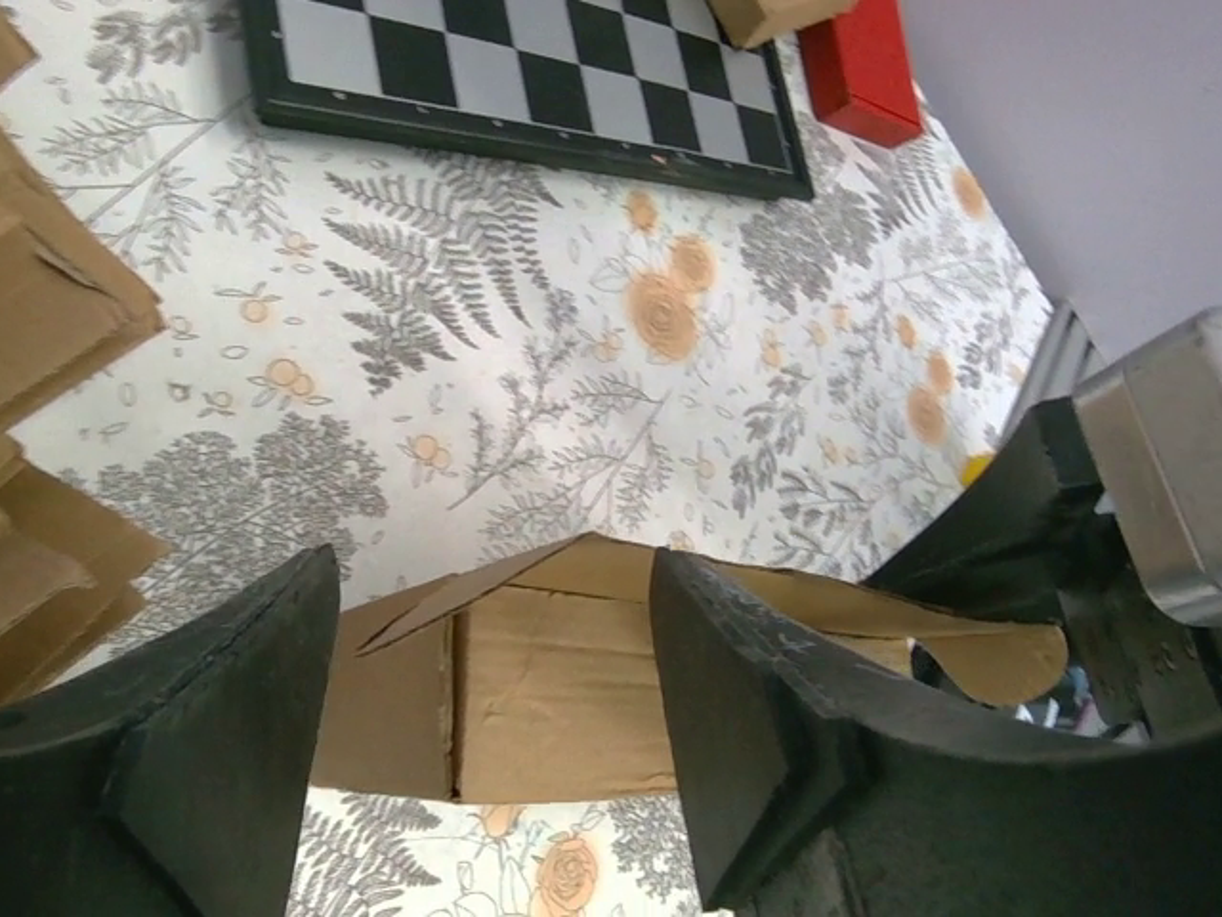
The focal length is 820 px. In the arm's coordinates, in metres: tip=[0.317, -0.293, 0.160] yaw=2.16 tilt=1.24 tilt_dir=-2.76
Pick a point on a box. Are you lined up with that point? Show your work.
Box: pixel (495, 688)
Where the gripper would land if it went straight down: (263, 639)
Gap right in the picture ≈ 0.024 m
Gap up in the picture ≈ -0.018 m
Picture right, in the arm's axes = (cos(yaw), sin(yaw)) = (cos(2.16), sin(2.16)) = (-0.556, 0.831)
Picture up, in the arm's axes = (-sin(yaw), cos(yaw)) = (-0.831, -0.556)
Move = gap right × picture right + gap up × picture up = 0.024 × (-0.556, 0.831) + (-0.018) × (-0.831, -0.556) = (0.002, 0.030) m
Target = tip + move = (0.317, -0.293) + (0.002, 0.030) = (0.319, -0.263) m
Distance to move = √(0.002² + 0.030²) = 0.030 m
Lined up (within 0.02 m)? 0.030 ≥ 0.02, so no
